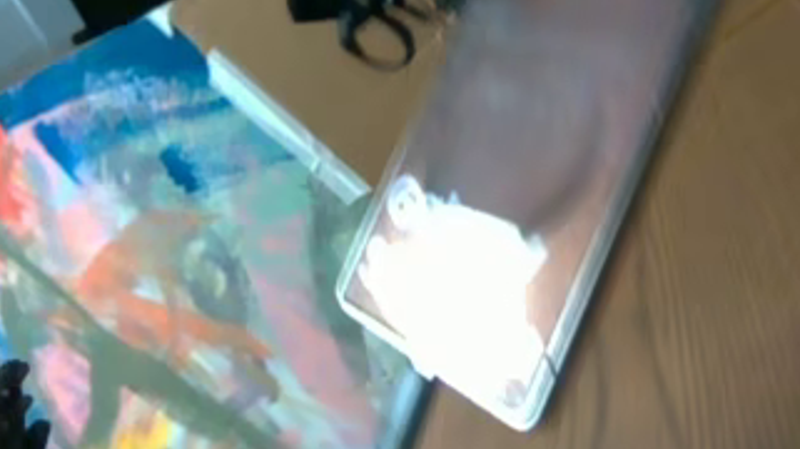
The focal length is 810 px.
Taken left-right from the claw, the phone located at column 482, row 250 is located 2 centimetres right.
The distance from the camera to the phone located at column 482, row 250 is 20 centimetres.
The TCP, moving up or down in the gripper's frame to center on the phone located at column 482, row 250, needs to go 4 centimetres down.
